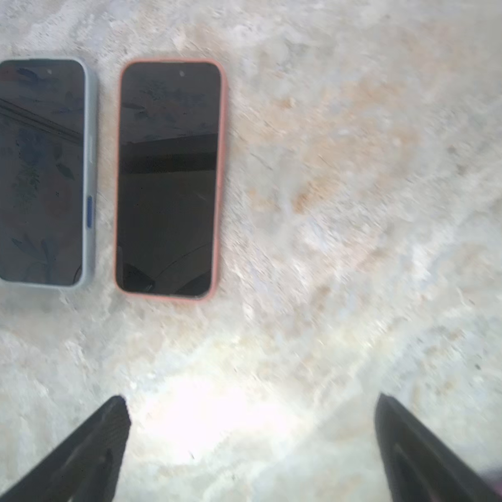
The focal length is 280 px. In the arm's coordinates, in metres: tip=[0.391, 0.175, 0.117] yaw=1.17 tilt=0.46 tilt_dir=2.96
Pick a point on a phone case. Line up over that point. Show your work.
Phone case: at (90, 77)
Going straight down, the gripper lands at: (265, 326)
Error right in the picture ≈ -0.119 m
Error up in the picture ≈ 0.160 m
Picture right, in the arm's axes = (cos(yaw), sin(yaw)) = (cos(1.17), sin(1.17)) = (0.390, 0.921)
Picture up, in the arm's axes = (-sin(yaw), cos(yaw)) = (-0.921, 0.390)
Move = error right × picture right + error up × picture up = -0.119 × (0.390, 0.921) + 0.160 × (-0.921, 0.390) = (-0.194, -0.047) m
New position = tip + move = (0.391, 0.175) + (-0.194, -0.047) = (0.197, 0.128) m
Distance to move = √((-0.194)² + (-0.047)²) = 0.200 m
Already lined up (within 0.02 m)? 0.200 ≥ 0.02, so no
